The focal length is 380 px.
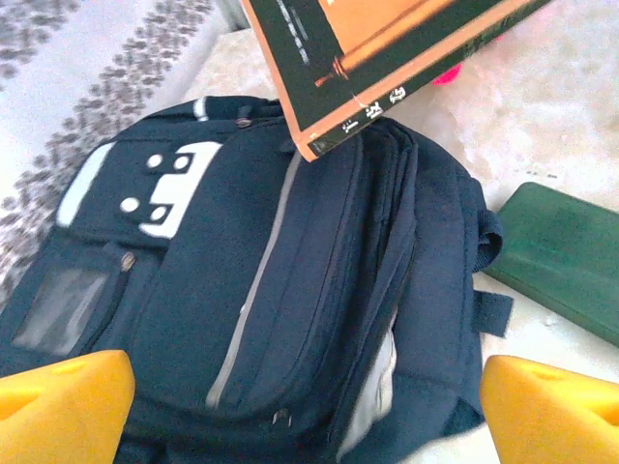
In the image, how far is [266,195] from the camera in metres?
0.30

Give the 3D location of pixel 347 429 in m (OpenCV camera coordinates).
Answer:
(0.022, 0.096, 0.186)

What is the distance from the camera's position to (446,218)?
0.24m

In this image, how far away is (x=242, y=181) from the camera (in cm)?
32.4

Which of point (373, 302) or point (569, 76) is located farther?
point (569, 76)

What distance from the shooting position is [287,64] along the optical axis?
0.715 ft

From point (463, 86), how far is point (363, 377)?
315 mm

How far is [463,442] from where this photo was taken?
0.730ft

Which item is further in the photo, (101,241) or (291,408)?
(101,241)

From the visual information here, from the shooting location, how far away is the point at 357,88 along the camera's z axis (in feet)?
0.63

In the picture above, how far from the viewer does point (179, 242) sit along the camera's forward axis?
31.6 centimetres

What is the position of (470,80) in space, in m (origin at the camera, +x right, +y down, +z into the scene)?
(0.166, -0.153, 0.374)

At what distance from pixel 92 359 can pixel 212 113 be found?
1.264 ft

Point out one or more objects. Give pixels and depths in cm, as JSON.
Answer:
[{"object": "bag", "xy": [290, 289], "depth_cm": 23.8}]

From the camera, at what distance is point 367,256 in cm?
24.0

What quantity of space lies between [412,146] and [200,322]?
0.655 feet

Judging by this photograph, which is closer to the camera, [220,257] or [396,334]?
[396,334]

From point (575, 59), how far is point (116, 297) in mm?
459
